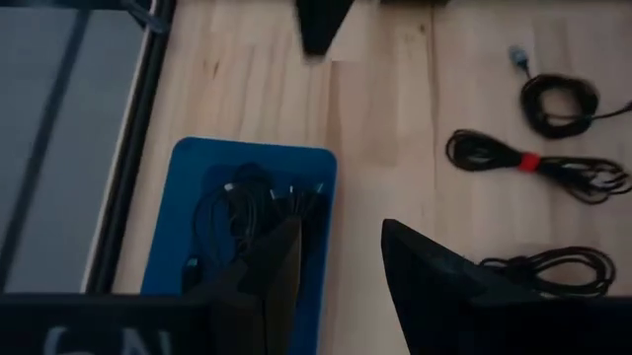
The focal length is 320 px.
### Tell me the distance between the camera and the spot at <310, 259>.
~38.2cm

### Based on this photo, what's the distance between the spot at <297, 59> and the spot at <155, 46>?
~21.3cm

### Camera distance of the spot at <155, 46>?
~46.9cm

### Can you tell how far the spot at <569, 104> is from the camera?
~41.5cm

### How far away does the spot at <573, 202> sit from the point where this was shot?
~38.3cm

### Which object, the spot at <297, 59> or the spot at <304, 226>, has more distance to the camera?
the spot at <297, 59>

